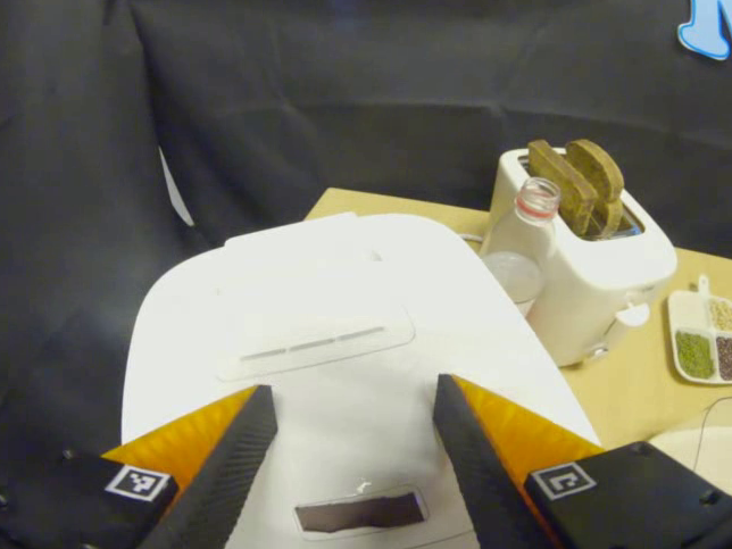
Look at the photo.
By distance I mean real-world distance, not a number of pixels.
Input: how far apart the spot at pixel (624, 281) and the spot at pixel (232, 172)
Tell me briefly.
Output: Roughly 681 millimetres in a straight line.
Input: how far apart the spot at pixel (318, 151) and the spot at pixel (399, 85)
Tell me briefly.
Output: Roughly 195 millimetres in a straight line.
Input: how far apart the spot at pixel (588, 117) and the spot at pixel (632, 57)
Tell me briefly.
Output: Roughly 139 millimetres in a straight line.
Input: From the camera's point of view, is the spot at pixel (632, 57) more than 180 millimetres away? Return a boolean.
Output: True
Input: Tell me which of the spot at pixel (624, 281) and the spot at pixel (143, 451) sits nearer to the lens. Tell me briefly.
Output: That would be the spot at pixel (143, 451).
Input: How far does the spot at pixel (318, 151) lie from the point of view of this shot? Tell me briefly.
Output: About 585 millimetres from the camera.
